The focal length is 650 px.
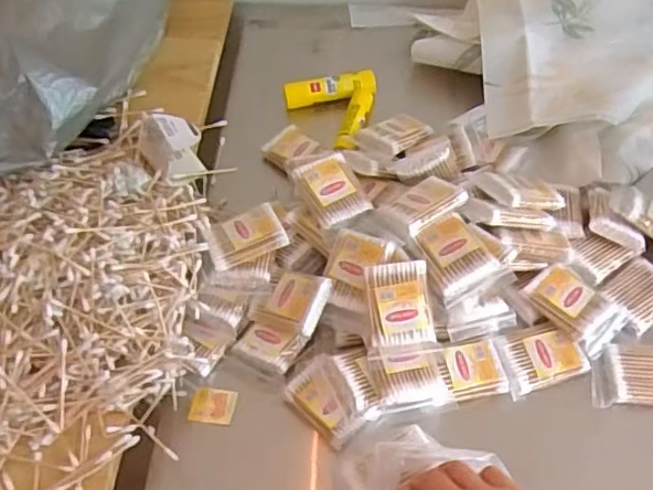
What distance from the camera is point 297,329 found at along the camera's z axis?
1.901ft

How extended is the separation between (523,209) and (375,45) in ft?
1.10

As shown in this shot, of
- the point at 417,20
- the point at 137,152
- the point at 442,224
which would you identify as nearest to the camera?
the point at 442,224

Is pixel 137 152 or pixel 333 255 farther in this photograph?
pixel 137 152

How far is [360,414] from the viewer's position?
0.55m

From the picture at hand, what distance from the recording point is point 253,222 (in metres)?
0.62

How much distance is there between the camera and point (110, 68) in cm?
66.3

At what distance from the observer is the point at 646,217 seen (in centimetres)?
63.2

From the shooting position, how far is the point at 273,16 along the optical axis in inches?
34.12

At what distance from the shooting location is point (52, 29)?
0.67 m

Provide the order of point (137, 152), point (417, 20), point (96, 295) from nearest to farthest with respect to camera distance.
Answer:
point (96, 295)
point (137, 152)
point (417, 20)

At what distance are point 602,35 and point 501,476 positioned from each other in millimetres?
531

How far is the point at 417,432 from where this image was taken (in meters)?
0.52

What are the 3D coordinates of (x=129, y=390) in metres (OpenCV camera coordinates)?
(-0.157, 0.116, 0.532)

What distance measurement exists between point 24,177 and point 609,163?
0.59 meters

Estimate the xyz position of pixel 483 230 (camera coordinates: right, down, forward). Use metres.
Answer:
(0.149, -0.014, 0.613)

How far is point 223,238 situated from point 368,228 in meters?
0.14

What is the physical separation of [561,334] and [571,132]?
24.3 cm

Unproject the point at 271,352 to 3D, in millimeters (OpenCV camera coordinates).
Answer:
(-49, 97, 593)

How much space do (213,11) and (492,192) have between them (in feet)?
1.53

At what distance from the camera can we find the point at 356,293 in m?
0.59

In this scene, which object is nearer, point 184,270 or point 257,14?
point 184,270
